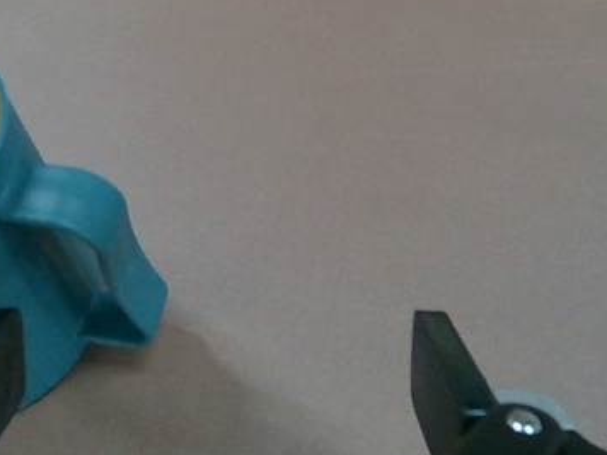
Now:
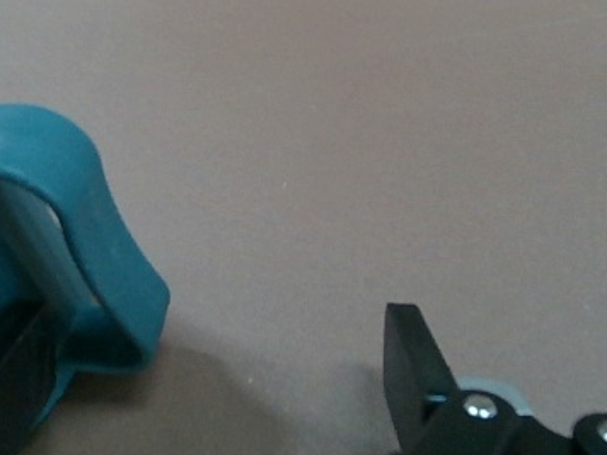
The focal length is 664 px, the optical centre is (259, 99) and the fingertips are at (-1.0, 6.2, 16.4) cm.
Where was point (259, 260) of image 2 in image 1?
[237, 259]
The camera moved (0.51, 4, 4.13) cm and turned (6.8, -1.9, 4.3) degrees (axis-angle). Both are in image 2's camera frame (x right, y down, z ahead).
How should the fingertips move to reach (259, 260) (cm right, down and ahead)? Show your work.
Match in image 1: (237, 259)
Lens distortion: small
Without the rotation = (237, 259) rotated by (-6.8, 1.9, -4.3) degrees = (274, 346)
Parallax in y = 346 - 260 = 86 px
Pixels from centre = 346 - 99 = 247 px
Depth = (focal length · move down - pixels from centre · move ahead) / parallax = (664 · 4 - 247 · 4.13) / 86 = (2656 - 1020.11) / 86 = 1635.89 / 86 = 19.0 cm
Right of the camera = (x - centre x) · depth / focal length = (259 - 259) · 19.0 / 664 = 0.0 cm
Down from the camera = (y - centre y) · depth / focal length = (260 - 99) · 19.0 / 664 = 4.6 cm
Offset = (right, down, depth) - fingertips = (0.0, 4.6, 19.0) - (-1.0, 6.2, 16.4) = (1.0, -1.6, 2.6) cm
Between the fingers? no
